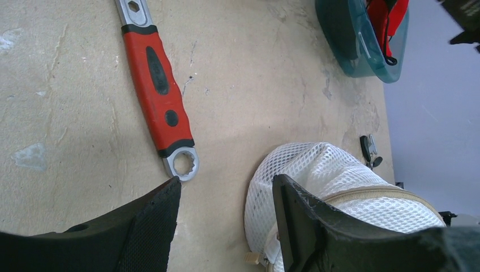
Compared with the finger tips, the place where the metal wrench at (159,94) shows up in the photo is higher.
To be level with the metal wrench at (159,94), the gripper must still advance 78 millimetres.
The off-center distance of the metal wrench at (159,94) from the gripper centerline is 61 millimetres left.
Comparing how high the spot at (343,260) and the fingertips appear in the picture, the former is lower.
